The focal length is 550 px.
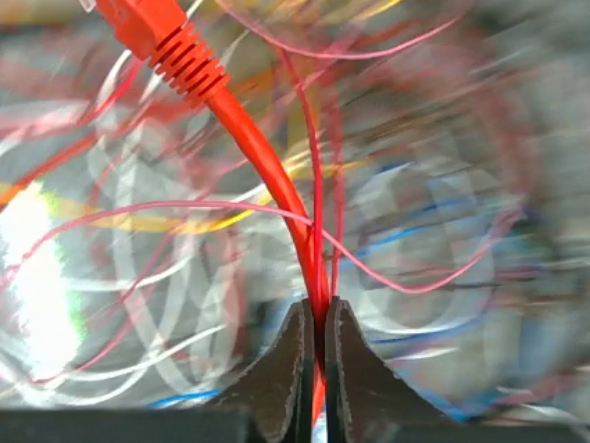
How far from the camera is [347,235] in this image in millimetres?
257

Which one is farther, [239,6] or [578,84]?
[578,84]

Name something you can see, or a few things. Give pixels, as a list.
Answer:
- red cable (249, 140)

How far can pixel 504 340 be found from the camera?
288 millimetres

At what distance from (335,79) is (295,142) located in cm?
3.4

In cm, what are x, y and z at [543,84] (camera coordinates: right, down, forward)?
(13.2, -7.3, 28.3)

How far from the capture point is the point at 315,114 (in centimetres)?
24.8

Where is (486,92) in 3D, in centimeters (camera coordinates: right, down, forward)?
(9.7, -6.5, 27.2)

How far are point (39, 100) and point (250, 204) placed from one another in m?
0.09

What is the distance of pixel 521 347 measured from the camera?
11.45 inches

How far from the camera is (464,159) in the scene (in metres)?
0.27

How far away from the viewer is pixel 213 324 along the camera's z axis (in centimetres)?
24.3

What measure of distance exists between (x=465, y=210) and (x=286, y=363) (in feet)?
0.65

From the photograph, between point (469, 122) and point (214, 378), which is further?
point (469, 122)

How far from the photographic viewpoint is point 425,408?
0.08m

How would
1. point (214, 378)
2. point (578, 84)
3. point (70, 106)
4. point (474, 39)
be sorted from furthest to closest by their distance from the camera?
point (578, 84), point (474, 39), point (214, 378), point (70, 106)

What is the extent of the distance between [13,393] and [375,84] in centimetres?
20.6

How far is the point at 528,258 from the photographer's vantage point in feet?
0.94
